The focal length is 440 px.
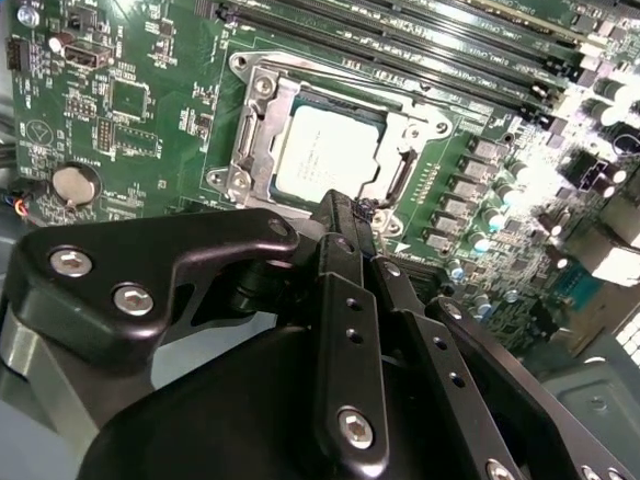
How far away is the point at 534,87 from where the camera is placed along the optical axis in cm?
18.6

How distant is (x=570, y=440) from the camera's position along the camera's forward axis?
0.086m

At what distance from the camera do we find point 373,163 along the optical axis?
202mm

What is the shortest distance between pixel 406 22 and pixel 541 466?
159 mm

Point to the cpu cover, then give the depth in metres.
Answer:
(398, 173), 0.206 metres

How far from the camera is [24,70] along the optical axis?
183 mm

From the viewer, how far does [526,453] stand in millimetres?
90

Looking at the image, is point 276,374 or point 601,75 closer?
point 276,374

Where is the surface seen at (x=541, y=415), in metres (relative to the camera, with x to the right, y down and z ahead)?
(0.047, 0.037, 0.091)

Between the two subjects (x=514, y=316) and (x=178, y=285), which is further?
(x=514, y=316)

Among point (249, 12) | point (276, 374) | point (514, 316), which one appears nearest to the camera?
point (276, 374)

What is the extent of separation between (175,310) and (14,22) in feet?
0.550

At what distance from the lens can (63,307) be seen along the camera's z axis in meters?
0.064

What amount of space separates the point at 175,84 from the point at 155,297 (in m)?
0.145

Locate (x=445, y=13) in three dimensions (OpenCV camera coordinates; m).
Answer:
(0.050, -0.090, 0.173)

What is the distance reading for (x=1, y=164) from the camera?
0.715 ft

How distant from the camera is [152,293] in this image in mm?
72

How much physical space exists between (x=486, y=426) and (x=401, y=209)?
156 mm

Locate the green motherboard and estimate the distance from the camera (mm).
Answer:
[148,103], 194 mm
